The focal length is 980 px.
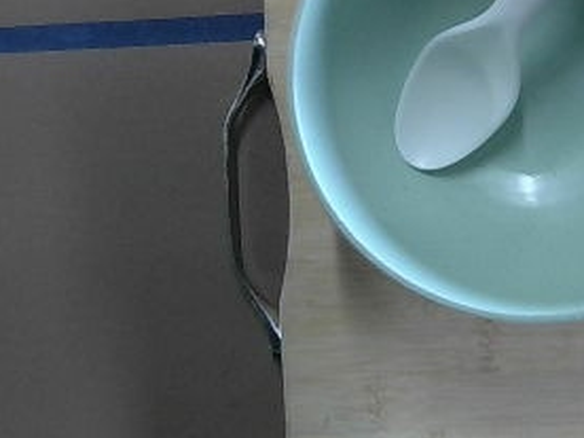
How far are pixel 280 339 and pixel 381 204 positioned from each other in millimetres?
87

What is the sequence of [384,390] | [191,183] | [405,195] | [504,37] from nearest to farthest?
[504,37] → [405,195] → [384,390] → [191,183]

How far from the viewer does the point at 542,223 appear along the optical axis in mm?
304

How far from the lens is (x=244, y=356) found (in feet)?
1.219

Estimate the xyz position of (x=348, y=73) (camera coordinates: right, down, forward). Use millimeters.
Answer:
(17, -45, 297)

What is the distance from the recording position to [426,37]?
310 millimetres

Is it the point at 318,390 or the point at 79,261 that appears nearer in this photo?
the point at 318,390

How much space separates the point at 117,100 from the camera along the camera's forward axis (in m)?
0.376

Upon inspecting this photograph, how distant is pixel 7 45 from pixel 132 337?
0.121 meters

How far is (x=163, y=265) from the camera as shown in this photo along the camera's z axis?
0.376 m

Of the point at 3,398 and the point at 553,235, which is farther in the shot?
the point at 3,398

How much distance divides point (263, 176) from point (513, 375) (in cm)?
11.4

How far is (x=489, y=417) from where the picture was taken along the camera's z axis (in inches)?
13.42

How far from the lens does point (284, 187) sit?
1.195 feet

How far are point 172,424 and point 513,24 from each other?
7.76 inches

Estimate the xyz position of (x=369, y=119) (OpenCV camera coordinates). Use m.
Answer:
(0.024, -0.031, 0.306)

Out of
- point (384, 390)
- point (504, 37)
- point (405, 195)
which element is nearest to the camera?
point (504, 37)

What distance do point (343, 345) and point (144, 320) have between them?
0.078 meters

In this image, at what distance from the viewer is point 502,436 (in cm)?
34.1

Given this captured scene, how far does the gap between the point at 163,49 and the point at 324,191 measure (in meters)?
0.125

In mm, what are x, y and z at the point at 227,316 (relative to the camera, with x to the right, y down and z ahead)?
(-23, 35, 372)

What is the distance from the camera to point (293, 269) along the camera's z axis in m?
0.352

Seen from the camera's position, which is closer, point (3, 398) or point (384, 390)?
point (384, 390)
